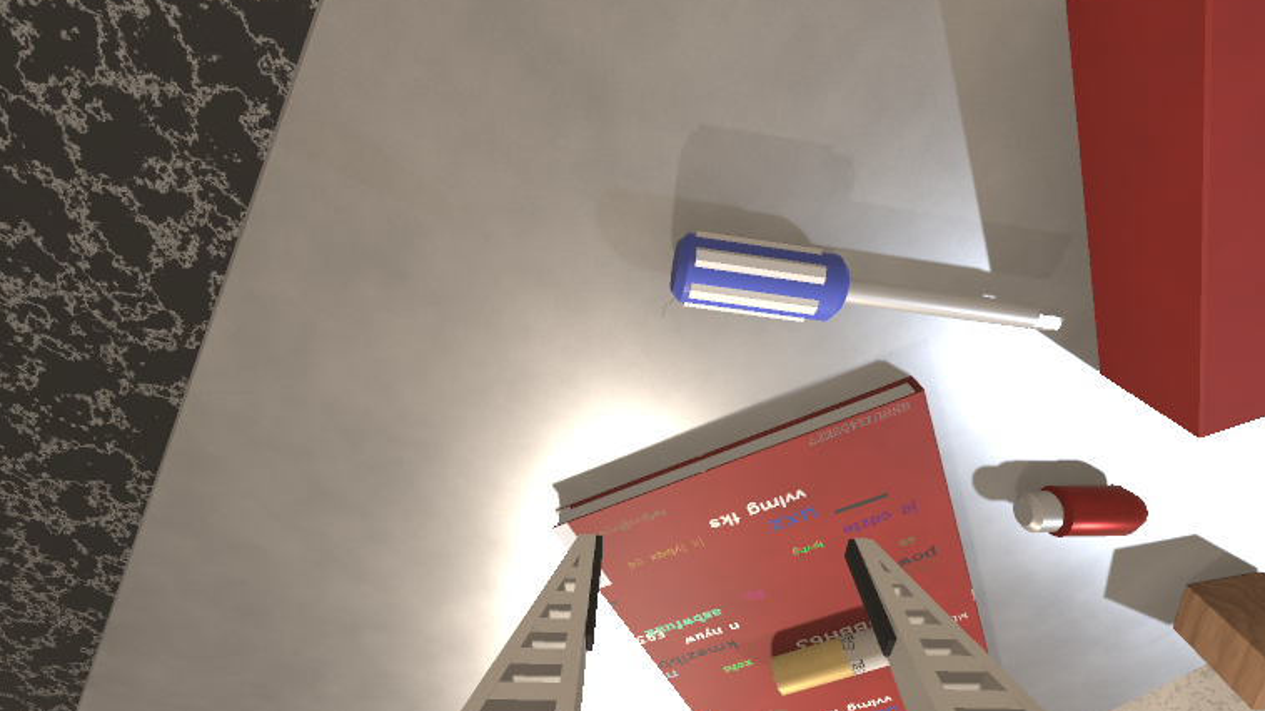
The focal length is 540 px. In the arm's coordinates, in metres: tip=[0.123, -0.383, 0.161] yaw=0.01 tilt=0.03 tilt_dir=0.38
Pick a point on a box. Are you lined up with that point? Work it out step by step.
Box: pixel (1215, 194)
Spot straight below the gripper: (691, 372)
Error right in the picture: about 0.129 m
Error up in the picture: about 0.078 m
Picture right, in the arm's axes = (cos(yaw), sin(yaw)) = (cos(0.01), sin(0.01)) = (1.000, 0.010)
Picture up, in the arm's axes = (-sin(yaw), cos(yaw)) = (-0.010, 1.000)
Move = error right * picture right + error up * picture up = 0.129 * (1.000, 0.010) + 0.078 * (-0.010, 1.000) = (0.128, 0.079) m
Goal = tip + move = (0.123, -0.383) + (0.128, 0.079) = (0.251, -0.304) m
Distance to move = sqrt(0.128^2 + 0.079^2) = 0.150 m
Lined up (within 0.02 m)? 0.150 >= 0.02, so no
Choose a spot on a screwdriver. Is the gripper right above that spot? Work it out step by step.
Screwdriver: pixel (816, 286)
Spot straight below the gripper: (691, 372)
Error right in the picture: about 0.036 m
Error up in the picture: about 0.045 m
Picture right, in the arm's axes = (cos(yaw), sin(yaw)) = (cos(0.01), sin(0.01)) = (1.000, 0.010)
Picture up, in the arm's axes = (-sin(yaw), cos(yaw)) = (-0.010, 1.000)
Move = error right * picture right + error up * picture up = 0.036 * (1.000, 0.010) + 0.045 * (-0.010, 1.000) = (0.036, 0.045) m
Goal = tip + move = (0.123, -0.383) + (0.036, 0.045) = (0.159, -0.338) m
Distance to move = sqrt(0.036^2 + 0.045^2) = 0.058 m
Lined up (within 0.02 m)? 0.058 >= 0.02, so no
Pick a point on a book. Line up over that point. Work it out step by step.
Book: pixel (776, 568)
Spot straight below the gripper: (691, 372)
Error right in the picture: about 0.045 m
Error up in the picture: about -0.101 m
Picture right, in the arm's axes = (cos(yaw), sin(yaw)) = (cos(0.01), sin(0.01)) = (1.000, 0.010)
Picture up, in the arm's axes = (-sin(yaw), cos(yaw)) = (-0.010, 1.000)
Move = error right * picture right + error up * picture up = 0.045 * (1.000, 0.010) + (-0.101) * (-0.010, 1.000) = (0.046, -0.101) m
Goal = tip + move = (0.123, -0.383) + (0.046, -0.101) = (0.169, -0.484) m
Distance to move = sqrt(0.046^2 + (-0.101)^2) = 0.111 m
Lined up already (within 0.02 m)? 0.111 >= 0.02, so no
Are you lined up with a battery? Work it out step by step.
Battery: pixel (828, 661)
Spot straight below the gripper: (691, 372)
Error right in the picture: about 0.075 m
Error up in the picture: about -0.154 m
Picture right, in the arm's axes = (cos(yaw), sin(yaw)) = (cos(0.01), sin(0.01)) = (1.000, 0.010)
Picture up, in the arm's axes = (-sin(yaw), cos(yaw)) = (-0.010, 1.000)
Move = error right * picture right + error up * picture up = 0.075 * (1.000, 0.010) + (-0.154) * (-0.010, 1.000) = (0.077, -0.153) m
Goal = tip + move = (0.123, -0.383) + (0.077, -0.153) = (0.200, -0.536) m
Distance to move = sqrt(0.077^2 + (-0.153)^2) = 0.171 m
Lined up (within 0.02 m)? 0.171 >= 0.02, so no
